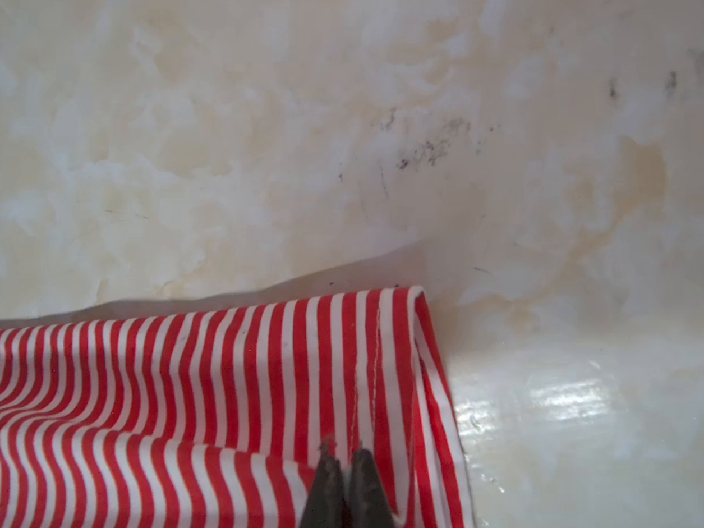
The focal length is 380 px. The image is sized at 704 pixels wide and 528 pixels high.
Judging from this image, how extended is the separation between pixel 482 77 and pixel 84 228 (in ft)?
0.560

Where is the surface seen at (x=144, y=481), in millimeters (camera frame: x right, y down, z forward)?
(-89, 87, 161)

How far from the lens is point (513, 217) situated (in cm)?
12.5

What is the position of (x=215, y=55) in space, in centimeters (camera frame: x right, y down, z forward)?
(-5.2, -7.4, 14.1)

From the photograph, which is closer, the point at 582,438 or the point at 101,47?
the point at 582,438

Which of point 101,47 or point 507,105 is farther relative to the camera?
point 101,47

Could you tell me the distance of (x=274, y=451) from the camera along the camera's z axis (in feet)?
0.490

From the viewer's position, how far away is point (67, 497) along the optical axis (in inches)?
6.81

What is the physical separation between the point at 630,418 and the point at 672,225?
60 mm

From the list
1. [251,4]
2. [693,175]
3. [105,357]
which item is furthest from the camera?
[105,357]

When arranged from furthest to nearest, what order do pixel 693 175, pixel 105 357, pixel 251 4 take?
pixel 105 357 > pixel 251 4 > pixel 693 175

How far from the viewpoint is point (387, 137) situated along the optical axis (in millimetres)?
131

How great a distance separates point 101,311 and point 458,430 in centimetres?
15.8

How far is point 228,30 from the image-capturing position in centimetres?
13.9

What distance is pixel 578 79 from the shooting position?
0.116 meters

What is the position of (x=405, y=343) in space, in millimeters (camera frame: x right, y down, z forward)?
(17, 24, 122)

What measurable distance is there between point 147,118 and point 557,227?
158 mm

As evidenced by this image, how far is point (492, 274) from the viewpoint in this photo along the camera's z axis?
0.129 m

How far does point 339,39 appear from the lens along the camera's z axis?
13.0cm

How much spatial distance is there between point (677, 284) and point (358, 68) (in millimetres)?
121

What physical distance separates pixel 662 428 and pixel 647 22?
117mm

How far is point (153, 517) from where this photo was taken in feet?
0.539

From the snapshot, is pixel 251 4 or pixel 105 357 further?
pixel 105 357
